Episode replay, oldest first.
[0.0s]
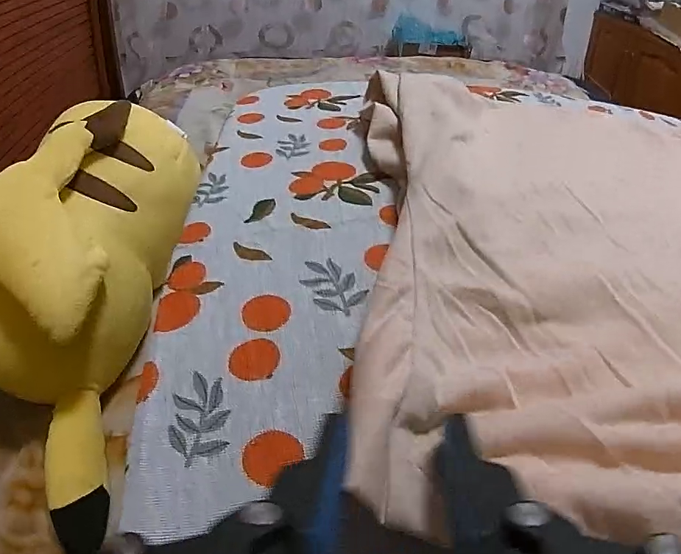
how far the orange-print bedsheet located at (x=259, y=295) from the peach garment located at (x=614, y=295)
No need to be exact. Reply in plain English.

Close to 0.14 metres.

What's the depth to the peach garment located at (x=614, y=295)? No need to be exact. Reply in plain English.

I'd estimate 0.15 metres.

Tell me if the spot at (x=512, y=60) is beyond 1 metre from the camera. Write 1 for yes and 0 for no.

1

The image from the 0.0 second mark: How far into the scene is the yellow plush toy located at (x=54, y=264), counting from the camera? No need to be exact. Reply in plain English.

Looks like 0.32 metres.

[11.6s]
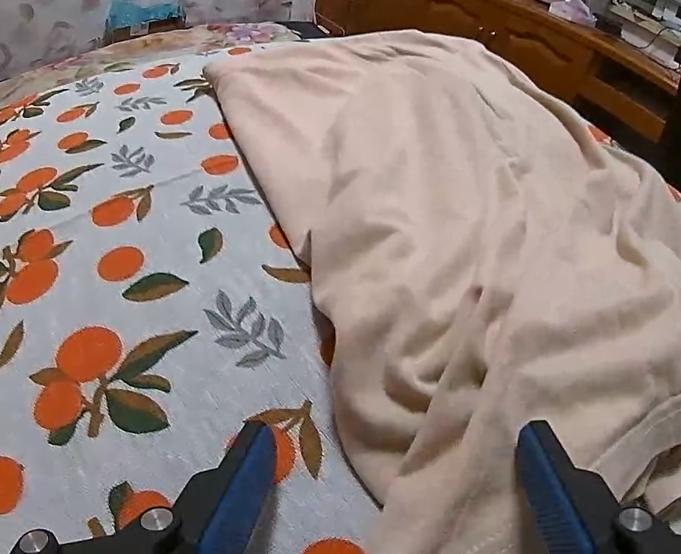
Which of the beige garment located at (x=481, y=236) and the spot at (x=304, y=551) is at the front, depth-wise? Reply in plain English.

the spot at (x=304, y=551)

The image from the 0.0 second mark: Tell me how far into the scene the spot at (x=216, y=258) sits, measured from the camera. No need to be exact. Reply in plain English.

It's roughly 0.21 metres from the lens.

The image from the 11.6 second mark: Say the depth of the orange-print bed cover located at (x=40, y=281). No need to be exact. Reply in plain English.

0.16 metres from the camera.

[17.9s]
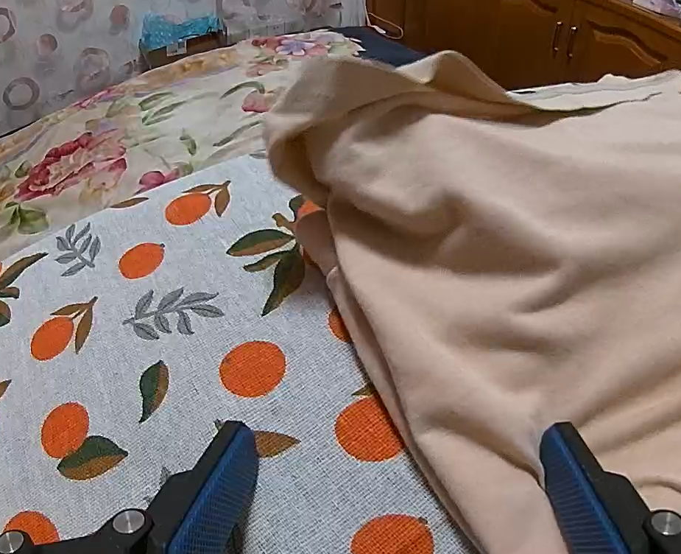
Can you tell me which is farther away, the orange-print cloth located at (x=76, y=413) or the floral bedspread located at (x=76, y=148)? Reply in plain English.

The floral bedspread.

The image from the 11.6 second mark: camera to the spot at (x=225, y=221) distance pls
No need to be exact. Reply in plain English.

0.20 metres, roughly.

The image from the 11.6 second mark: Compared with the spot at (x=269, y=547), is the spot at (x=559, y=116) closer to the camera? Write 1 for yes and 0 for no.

0

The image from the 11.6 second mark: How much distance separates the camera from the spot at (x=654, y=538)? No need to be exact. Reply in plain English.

Looks like 0.06 metres.

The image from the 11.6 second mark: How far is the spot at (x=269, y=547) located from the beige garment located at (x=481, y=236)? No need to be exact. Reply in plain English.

Straight line: 0.12 metres.

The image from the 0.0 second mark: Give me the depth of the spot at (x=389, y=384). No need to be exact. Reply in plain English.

Depth: 0.13 metres.

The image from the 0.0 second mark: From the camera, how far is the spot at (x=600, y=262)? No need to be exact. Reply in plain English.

About 0.17 metres from the camera.

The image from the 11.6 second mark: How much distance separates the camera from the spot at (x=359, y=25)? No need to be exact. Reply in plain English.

Depth: 1.78 metres.

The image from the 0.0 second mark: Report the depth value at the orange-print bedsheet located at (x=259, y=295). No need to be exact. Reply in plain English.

I'd estimate 0.19 metres.

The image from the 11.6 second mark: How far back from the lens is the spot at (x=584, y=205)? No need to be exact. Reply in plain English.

Roughly 0.18 metres.

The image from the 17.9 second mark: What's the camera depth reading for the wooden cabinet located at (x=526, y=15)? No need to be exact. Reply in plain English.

It's about 1.16 metres away.

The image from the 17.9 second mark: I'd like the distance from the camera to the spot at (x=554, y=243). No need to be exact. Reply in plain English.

Approximately 0.11 metres.

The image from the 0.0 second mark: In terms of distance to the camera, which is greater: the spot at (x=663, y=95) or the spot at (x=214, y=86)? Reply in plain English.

I'd go with the spot at (x=663, y=95).

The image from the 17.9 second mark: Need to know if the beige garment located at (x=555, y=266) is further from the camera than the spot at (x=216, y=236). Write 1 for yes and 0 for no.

0

